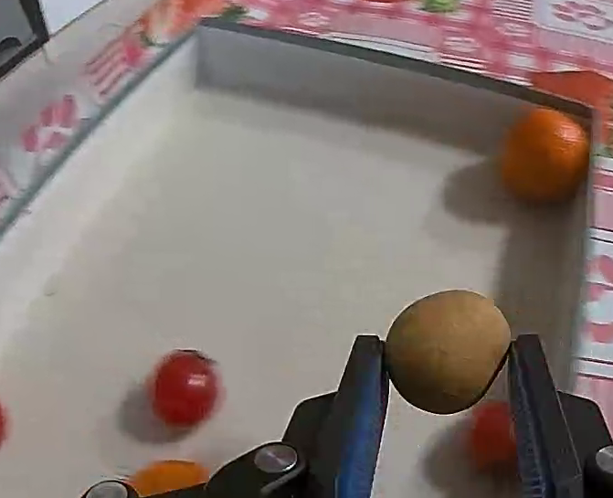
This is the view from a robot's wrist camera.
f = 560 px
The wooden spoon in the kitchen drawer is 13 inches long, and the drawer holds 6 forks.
Question: Judging by depth only, is the surface at x=349, y=178 nearer to the viewer than the large orange located at x=544, y=153?
Answer: No.

Question: Estimate the real-world distance between the white tray located at x=261, y=176 and the tan round fruit located at x=449, y=353.
Answer: Around 16.3 cm.

Question: Estimate the distance from the camera to the surface at x=133, y=253.
Answer: Around 23.0 cm.

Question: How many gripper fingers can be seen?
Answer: Two gripper fingers can be seen.

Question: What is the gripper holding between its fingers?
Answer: It is holding a tan, round, fruit-like object.

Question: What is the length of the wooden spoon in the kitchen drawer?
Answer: 13 inches

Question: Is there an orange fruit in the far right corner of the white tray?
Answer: Yes, an orange fruit sits in that corner.

Question: I'm trying to figure out if the white tray located at x=261, y=176 or the tan round fruit located at x=449, y=353 is closer to the camera. Which?
Answer: The tan round fruit.

